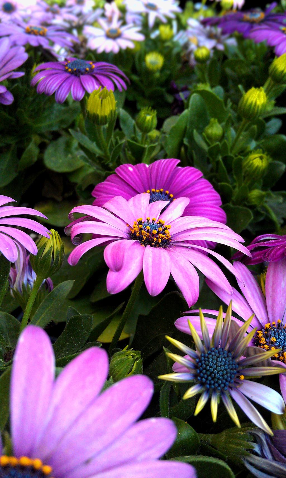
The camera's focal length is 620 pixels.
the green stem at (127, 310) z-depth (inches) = 9.4
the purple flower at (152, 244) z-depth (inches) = 9.4
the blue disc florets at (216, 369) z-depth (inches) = 8.0
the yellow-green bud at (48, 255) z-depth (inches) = 9.0
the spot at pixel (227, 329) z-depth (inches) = 8.1
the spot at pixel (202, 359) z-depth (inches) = 8.0
